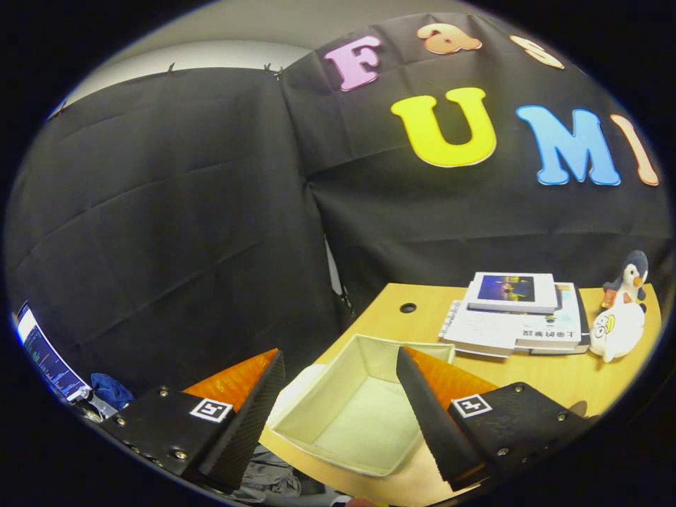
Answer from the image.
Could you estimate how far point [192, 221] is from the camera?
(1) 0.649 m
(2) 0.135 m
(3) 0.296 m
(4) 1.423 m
(1) 0.649 m

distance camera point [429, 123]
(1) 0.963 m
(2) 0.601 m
(2) 0.601 m

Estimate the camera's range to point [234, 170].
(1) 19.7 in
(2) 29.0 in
(2) 29.0 in

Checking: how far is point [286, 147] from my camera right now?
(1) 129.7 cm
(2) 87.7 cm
(2) 87.7 cm

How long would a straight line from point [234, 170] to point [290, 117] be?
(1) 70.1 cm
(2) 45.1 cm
(2) 45.1 cm

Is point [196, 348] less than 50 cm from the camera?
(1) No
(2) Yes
(1) No

